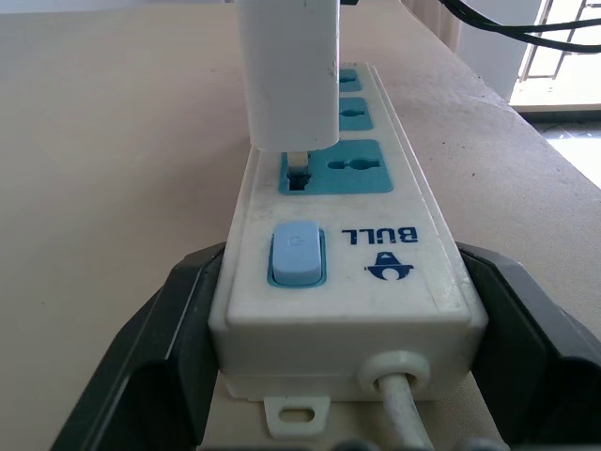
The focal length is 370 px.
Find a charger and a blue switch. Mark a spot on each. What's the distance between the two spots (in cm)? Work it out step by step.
Charger: at (286, 76), depth ≈ 8.4 cm
Blue switch: at (298, 255), depth ≈ 8.4 cm
Offset in the image plane ≈ 4.1 cm
Depth offset = 8.4 - 8.4 = 0.0 cm
Distance = √(offset in the image plane² + depth offset²) = √(4.1² + 0.0²) = 4.1 cm
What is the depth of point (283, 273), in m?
0.081
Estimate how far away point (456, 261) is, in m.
0.086
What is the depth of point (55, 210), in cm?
16.7
